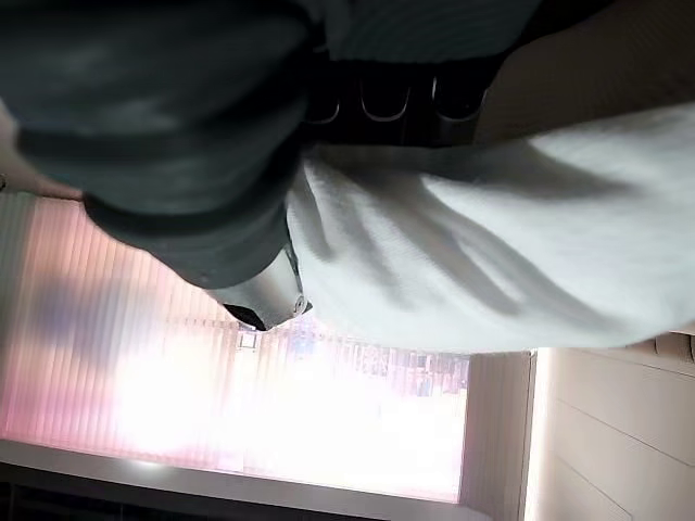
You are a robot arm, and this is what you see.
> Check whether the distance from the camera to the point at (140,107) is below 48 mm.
No.
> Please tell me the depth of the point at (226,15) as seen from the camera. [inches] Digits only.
3.6
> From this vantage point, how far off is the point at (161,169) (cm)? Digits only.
11.1
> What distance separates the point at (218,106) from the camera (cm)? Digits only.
10.5
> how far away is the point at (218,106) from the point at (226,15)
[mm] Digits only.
23
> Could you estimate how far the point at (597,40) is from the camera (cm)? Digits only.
16.6
